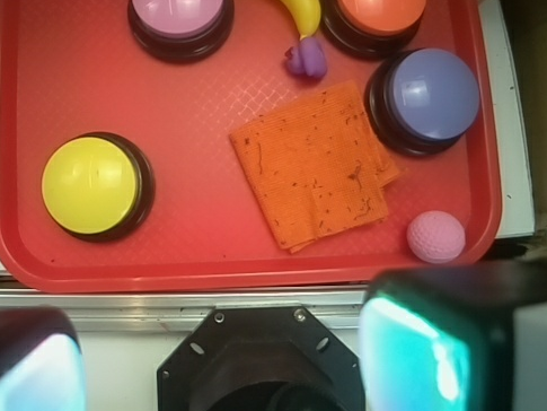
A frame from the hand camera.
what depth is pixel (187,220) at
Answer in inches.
11.6
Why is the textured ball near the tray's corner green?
The textured ball near the tray's corner is pink, not green.
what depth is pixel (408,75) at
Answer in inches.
11.4
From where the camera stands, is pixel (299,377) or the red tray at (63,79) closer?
pixel (299,377)
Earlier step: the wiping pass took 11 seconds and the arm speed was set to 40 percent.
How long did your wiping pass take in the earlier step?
The wiping pass took 11 seconds.
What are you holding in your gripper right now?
Nothing.
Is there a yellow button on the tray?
Yes, there is a yellow button on the left side of the tray.
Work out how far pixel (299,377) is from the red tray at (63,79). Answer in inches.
11.3
